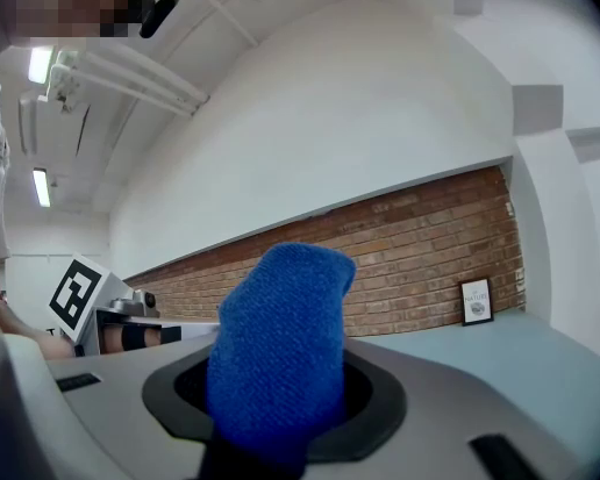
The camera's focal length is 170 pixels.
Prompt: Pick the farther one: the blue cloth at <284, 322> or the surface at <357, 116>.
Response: the surface at <357, 116>

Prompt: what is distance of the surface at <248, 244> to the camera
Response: 113.8 centimeters

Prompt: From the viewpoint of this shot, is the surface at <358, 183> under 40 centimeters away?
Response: no

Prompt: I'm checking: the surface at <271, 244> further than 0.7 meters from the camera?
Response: yes

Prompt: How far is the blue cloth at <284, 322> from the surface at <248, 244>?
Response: 112.6 centimeters

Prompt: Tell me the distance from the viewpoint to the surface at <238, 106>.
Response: 106.6 centimeters

